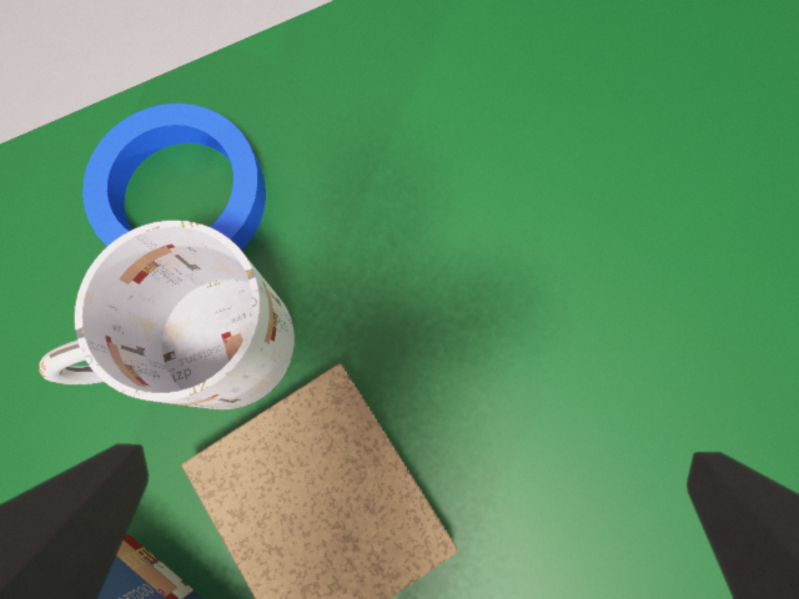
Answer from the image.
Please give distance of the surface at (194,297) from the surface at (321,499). 14.5cm
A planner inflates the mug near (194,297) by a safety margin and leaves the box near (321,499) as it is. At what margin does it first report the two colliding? 1.1cm
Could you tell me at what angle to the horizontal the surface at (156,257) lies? 90°
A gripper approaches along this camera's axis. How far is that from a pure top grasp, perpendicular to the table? 13°
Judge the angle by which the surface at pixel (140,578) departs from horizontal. 90°
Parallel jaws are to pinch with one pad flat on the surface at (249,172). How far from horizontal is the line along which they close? 89°
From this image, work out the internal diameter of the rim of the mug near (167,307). 7.6cm
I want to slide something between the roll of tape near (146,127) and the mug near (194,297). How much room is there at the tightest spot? 0.5cm
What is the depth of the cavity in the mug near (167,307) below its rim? 9.5cm
